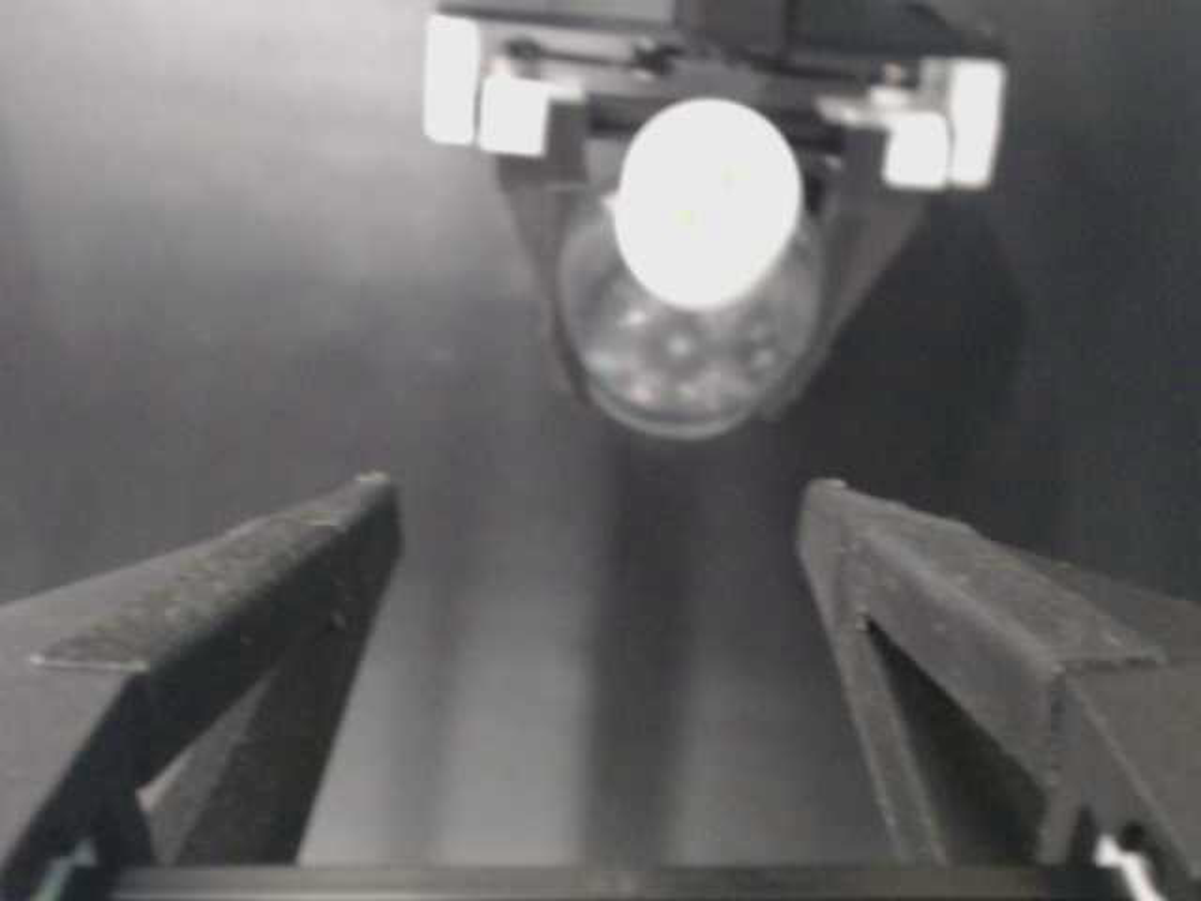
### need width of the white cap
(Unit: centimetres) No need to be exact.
About 4 cm

